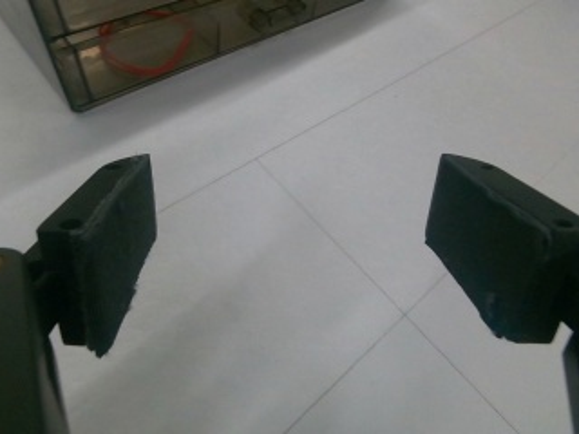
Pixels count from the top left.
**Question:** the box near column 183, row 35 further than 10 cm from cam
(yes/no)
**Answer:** yes

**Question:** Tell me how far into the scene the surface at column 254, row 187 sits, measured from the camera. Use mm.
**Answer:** 173 mm

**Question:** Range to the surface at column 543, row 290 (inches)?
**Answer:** 3.1 in

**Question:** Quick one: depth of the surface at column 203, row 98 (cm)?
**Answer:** 19.6 cm

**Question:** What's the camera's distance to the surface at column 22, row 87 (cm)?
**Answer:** 17.8 cm

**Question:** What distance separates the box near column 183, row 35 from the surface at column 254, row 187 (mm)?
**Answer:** 84 mm

